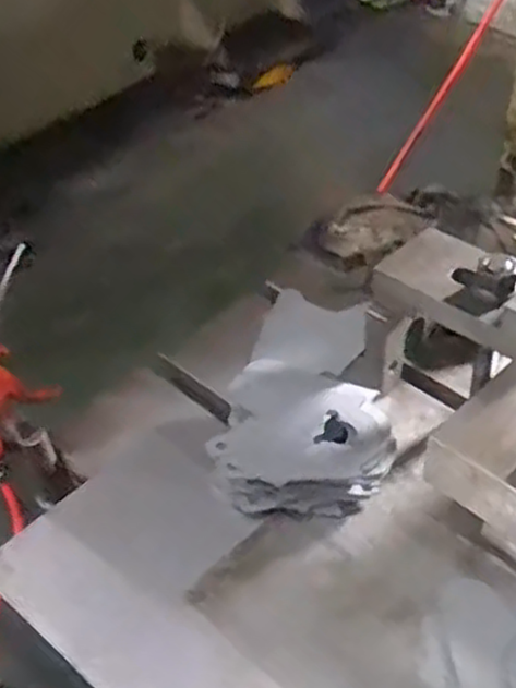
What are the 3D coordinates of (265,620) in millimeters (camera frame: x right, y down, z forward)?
(6, 220, 621)

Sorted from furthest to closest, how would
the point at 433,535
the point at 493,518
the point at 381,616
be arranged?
the point at 433,535 > the point at 381,616 > the point at 493,518

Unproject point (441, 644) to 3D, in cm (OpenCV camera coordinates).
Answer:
(13.5, 22.1, 56.6)

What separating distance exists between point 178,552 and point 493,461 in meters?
0.276

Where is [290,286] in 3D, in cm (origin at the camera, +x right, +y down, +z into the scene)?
(3.9, -6.5, 94.4)

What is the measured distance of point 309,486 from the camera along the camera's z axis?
0.671 m

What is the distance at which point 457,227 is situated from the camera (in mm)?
903

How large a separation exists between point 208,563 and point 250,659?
0.090 meters

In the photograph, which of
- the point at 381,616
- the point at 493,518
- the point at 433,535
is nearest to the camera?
the point at 493,518

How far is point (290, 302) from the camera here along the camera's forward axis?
0.908 metres

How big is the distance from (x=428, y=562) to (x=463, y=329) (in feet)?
0.636

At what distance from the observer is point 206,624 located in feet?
2.045

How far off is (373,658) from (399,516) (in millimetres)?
138

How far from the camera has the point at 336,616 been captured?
2.011ft

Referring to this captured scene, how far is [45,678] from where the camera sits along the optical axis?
1.157 metres

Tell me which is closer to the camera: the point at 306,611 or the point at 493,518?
the point at 493,518

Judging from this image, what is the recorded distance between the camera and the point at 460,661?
548 millimetres

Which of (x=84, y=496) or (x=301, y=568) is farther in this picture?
(x=84, y=496)

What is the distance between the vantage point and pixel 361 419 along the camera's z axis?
707 mm

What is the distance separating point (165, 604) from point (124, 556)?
5.8cm

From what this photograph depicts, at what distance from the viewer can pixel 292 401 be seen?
73.4cm

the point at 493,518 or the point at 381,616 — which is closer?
the point at 493,518

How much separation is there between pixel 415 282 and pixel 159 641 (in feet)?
1.179
